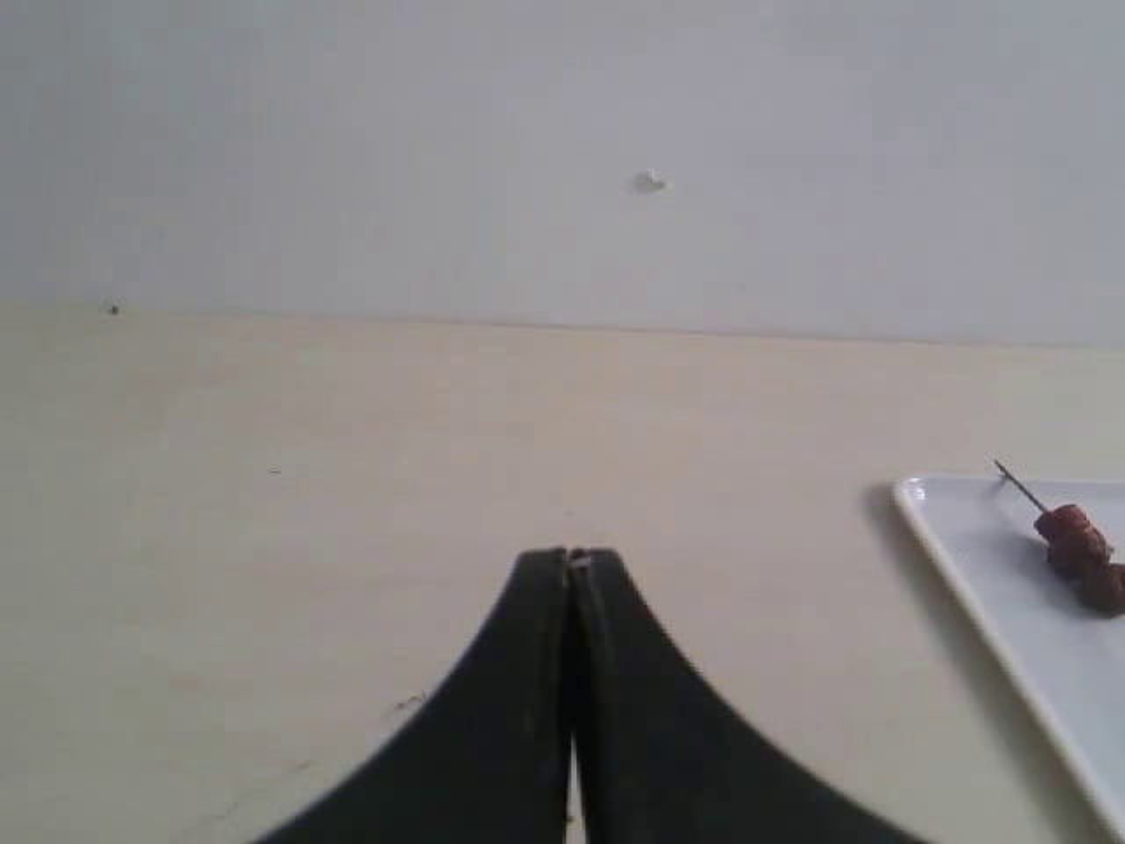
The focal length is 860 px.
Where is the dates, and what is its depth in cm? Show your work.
Pixel: (1083, 554)
Edge pixels: (1068, 532), (1087, 573)
Apparent size = sqrt((1087 - 1068)**2 + (573 - 532)**2) = 45 px
Real size ~ 2.4 cm
Distance = focal length * real size / apparent size = 860 * 2.4 / 45 = 45.9 cm
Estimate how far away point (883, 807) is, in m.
0.350
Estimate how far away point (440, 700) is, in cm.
8.0
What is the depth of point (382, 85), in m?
0.586
